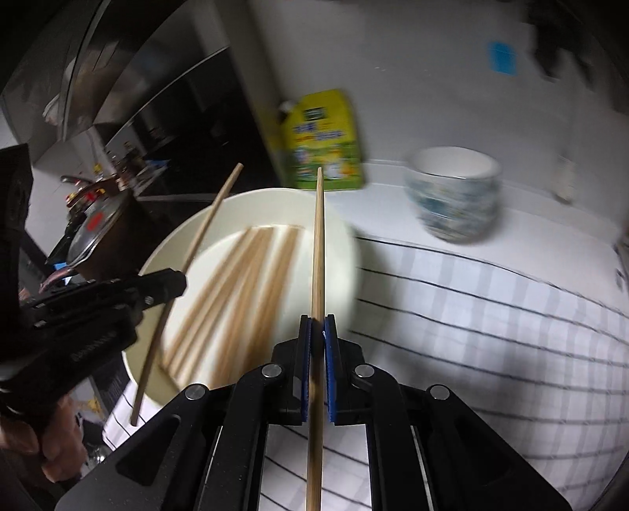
[request] Guess how far the point at (318,233) is from the lens.
[reply] 160mm
[request] Please determine how far apart the point at (247,332) and the point at (231,67) are.
[reply] 364mm
[request] Estimate depth: the point at (137,304).
[reply] 109mm
